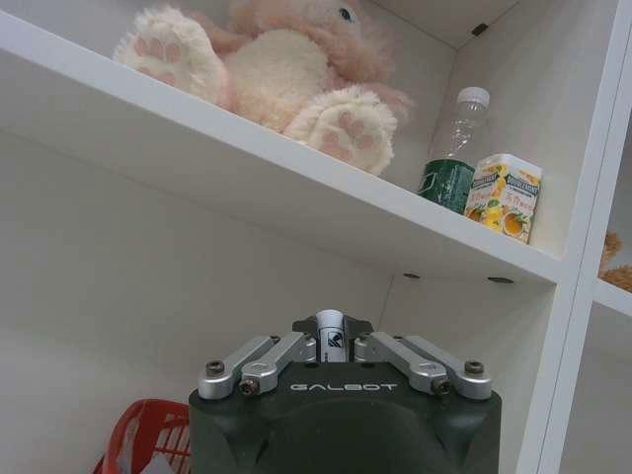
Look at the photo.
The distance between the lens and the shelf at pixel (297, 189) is 25.4 centimeters.
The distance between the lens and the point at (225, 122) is 21.3 centimeters.
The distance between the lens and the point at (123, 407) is 39.8 centimeters.
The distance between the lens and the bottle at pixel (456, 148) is 38.2 centimeters.
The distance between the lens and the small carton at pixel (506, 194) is 31.2 centimeters.
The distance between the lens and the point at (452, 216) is 25.5 centimeters.
